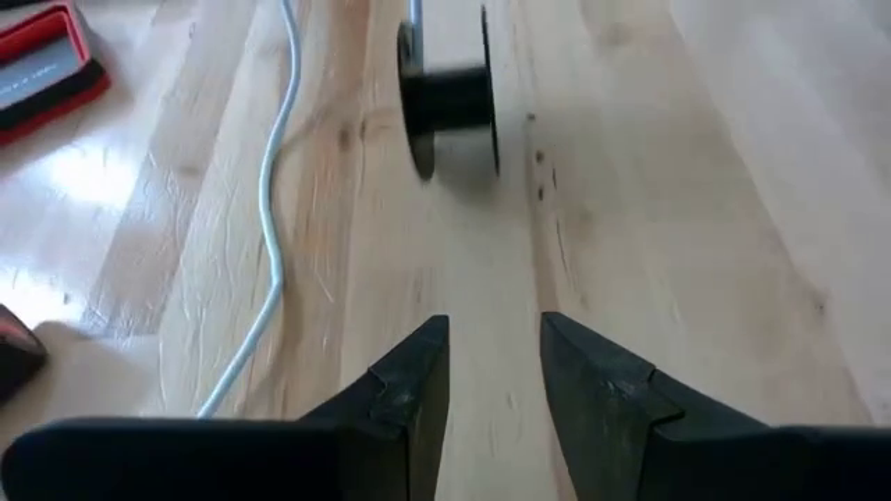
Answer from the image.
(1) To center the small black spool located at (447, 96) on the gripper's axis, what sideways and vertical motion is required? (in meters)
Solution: 0.011 meters to the left and 0.053 meters up
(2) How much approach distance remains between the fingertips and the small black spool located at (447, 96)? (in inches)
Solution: 4.2 inches
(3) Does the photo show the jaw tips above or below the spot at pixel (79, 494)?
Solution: above
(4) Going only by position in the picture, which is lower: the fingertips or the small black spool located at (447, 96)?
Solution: the fingertips
